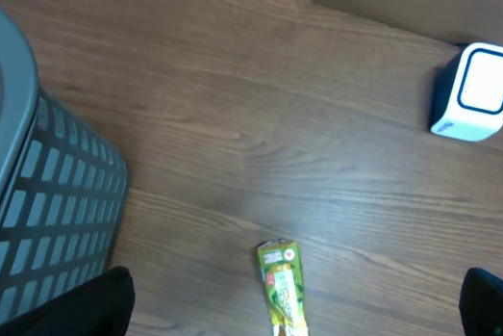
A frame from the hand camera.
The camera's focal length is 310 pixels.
**Question:** lateral delta fingertips to the green packet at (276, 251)
(in m) Reply in plain English.
**Answer:** Probably 0.021 meters left.

**Question:** So is the grey basket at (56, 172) left of the fingers, or right of them? Reply in plain English.
**Answer:** left

**Question:** Tell me the along-axis distance from the gripper's tips to the grey basket. (in m) Reply in plain English.
**Answer:** 0.156 meters along the approach axis.

**Question:** Depth of the green packet from the viewer in m? Reply in plain English.
**Answer:** 0.417 meters, roughly.

